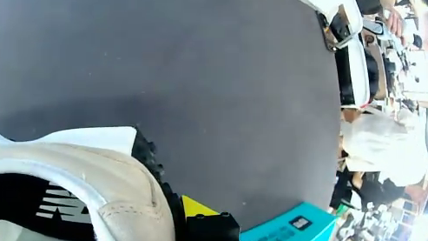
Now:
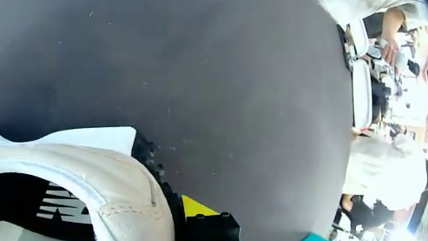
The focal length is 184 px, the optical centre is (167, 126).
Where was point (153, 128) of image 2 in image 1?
[150, 117]
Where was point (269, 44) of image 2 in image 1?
[231, 50]
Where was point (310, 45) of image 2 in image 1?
[277, 39]
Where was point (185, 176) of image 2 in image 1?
[173, 145]
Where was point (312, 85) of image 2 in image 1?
[278, 73]
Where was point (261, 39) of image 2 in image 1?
[224, 47]
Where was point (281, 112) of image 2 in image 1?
[245, 98]
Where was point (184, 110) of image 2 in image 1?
[168, 105]
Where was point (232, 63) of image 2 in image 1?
[199, 71]
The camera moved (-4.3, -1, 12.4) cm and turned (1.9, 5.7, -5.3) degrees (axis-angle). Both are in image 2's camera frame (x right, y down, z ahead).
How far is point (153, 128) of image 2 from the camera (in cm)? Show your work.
Same point in image 1: (150, 117)
Lens distortion: small
With the camera's turn undone = (150, 117) rotated by (-1.9, -5.7, 5.3) degrees = (132, 121)
Parallax in x = 132 - 153 = -21 px
Pixels from centre = 132 - 167 = -35 px
Depth = (focal length × move right - pixels from centre × move ahead) / parallax = (184 × (-4.3) - (-35) × 12.4) / (-21) = (-791.2 - (-434)) / (-21) = -357.2 / (-21) = 17.0 cm
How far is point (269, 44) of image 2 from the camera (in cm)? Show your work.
Same point in image 1: (231, 50)
Lens distortion: too large to triangulate
Depth by eye ≈ 22.1 cm
